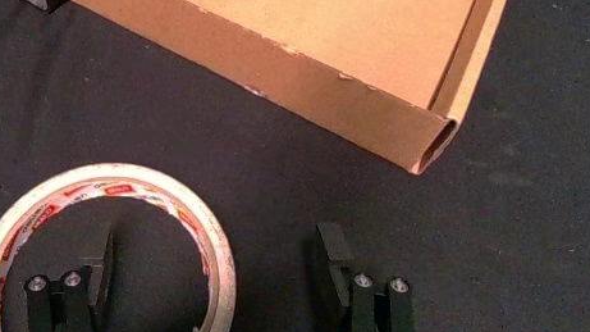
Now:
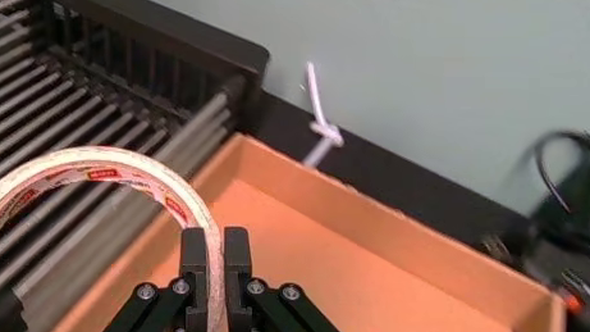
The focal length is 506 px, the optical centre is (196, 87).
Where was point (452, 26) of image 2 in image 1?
out of view
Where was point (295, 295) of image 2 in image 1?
on the gripper
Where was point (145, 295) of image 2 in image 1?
on the gripper
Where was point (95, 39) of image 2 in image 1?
out of view
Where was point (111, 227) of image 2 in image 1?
out of view
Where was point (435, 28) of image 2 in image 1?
out of view
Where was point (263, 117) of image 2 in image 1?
out of view
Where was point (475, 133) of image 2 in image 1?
out of view
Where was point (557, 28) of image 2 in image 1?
out of view
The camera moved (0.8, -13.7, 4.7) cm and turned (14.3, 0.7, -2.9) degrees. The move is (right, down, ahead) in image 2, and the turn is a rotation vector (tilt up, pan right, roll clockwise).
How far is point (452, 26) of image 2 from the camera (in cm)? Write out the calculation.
Match in image 1: out of view, so can't triangulate
Depth ≈ 33.9 cm
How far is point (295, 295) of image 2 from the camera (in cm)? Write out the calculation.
Match in image 1: it moves with the camera, so can't triangulate
Depth ≈ 15.0 cm
